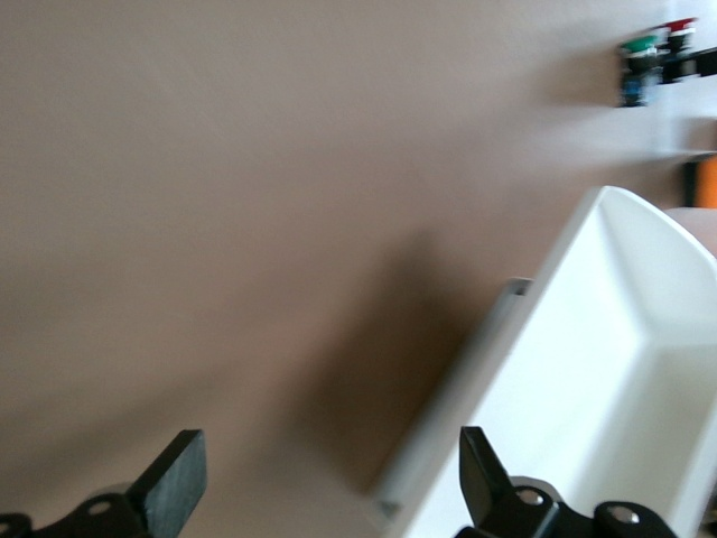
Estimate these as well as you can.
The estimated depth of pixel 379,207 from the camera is 371 millimetres.
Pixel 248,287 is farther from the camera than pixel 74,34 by 81 millimetres.
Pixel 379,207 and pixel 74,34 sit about 231 millimetres from each other.
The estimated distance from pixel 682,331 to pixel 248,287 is 356 millimetres.
